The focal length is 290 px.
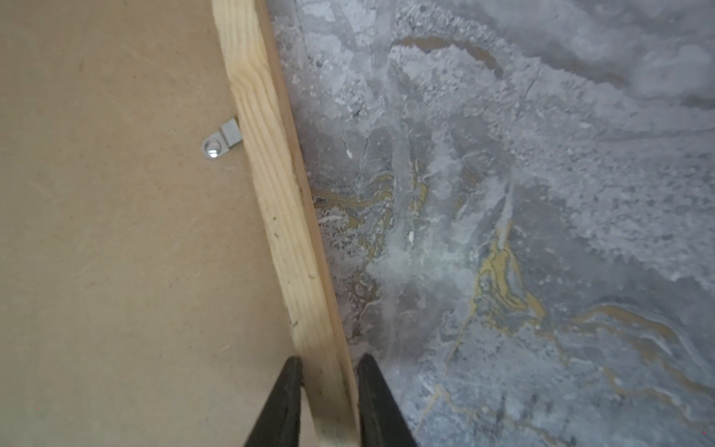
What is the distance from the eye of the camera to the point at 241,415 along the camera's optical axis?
0.108m

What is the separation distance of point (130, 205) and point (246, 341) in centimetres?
6.4

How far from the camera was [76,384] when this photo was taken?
104 millimetres

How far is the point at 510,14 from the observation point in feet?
0.333

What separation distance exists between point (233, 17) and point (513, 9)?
95 mm

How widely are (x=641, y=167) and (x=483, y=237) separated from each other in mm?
56

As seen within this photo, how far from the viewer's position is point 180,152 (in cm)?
9.7

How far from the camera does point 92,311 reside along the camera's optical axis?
0.332ft

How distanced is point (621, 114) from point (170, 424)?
0.638 feet

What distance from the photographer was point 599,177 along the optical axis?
10.7 centimetres

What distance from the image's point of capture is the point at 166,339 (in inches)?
4.05

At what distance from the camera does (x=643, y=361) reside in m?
0.114

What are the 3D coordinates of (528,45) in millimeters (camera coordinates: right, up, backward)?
(59, 58, -103)

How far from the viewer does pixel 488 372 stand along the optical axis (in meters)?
0.115

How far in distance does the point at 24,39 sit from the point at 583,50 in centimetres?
20.1

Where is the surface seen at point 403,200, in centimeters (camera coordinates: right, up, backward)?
(1.6, 0.8, -10.8)

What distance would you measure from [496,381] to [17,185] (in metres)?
0.196

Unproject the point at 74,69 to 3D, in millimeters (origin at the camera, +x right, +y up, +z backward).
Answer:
(-104, 53, -92)
